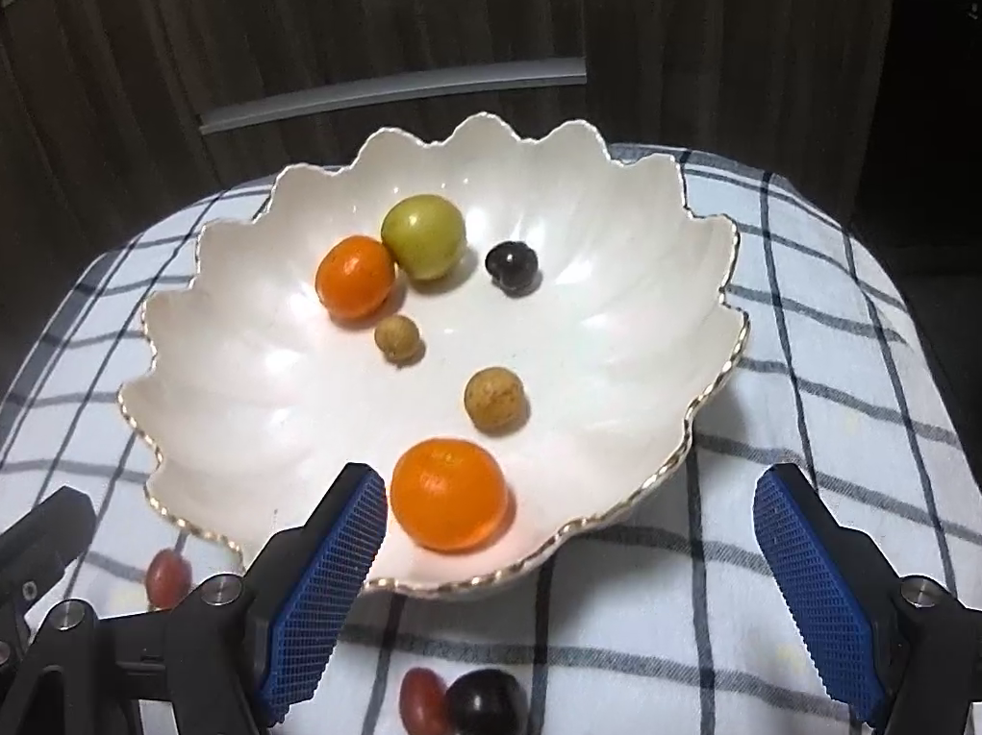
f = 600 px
Estimate the distance from the camera to the big orange at (446,483).
a: 8 inches
b: 13 inches
c: 22 inches
d: 38 inches
a
i wonder if the green fruit at (425,228) is wider than 3 inches
a: No
b: Yes
a
Estimate how far from the lens the green fruit at (425,228) is.
a: 8 inches
b: 12 inches
c: 6 inches
b
